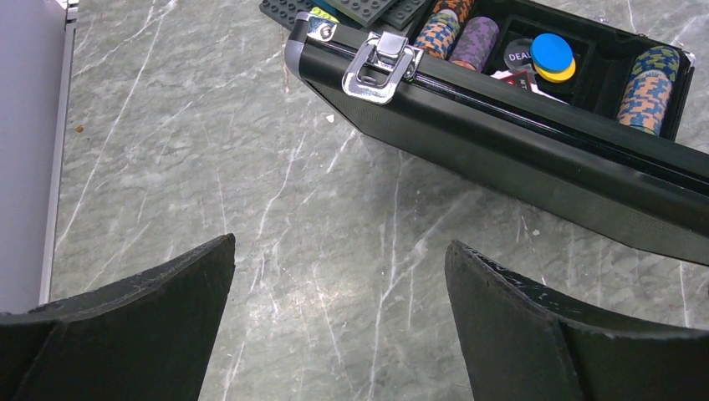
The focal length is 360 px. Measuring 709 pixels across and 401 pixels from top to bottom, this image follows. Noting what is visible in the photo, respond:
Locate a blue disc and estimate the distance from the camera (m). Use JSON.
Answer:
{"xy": [552, 49], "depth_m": 0.413}

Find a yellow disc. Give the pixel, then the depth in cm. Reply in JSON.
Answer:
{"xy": [562, 73], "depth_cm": 41.2}

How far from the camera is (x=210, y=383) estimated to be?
1.123ft

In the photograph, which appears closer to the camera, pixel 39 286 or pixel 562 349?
pixel 562 349

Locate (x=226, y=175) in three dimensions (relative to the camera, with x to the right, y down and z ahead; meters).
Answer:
(-0.144, -0.031, 0.411)

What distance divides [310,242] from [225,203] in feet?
0.352

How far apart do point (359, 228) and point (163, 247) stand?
0.213 metres

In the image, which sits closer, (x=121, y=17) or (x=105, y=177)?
(x=105, y=177)

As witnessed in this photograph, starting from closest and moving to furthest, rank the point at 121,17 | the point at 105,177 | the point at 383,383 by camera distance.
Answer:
the point at 383,383 → the point at 105,177 → the point at 121,17

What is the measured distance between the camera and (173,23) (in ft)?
1.596

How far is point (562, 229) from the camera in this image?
0.374 meters

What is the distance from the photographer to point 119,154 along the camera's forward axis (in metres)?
0.426

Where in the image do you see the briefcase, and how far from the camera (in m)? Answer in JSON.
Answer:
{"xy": [518, 159], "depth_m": 0.172}

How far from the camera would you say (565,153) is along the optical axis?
0.159 meters

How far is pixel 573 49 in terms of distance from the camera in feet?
1.394

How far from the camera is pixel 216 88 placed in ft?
1.473

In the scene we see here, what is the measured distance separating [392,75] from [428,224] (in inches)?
9.59

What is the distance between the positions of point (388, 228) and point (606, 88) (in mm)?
303

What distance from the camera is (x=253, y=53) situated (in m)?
0.464

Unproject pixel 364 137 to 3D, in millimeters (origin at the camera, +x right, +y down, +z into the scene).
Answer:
(13, -76, 418)
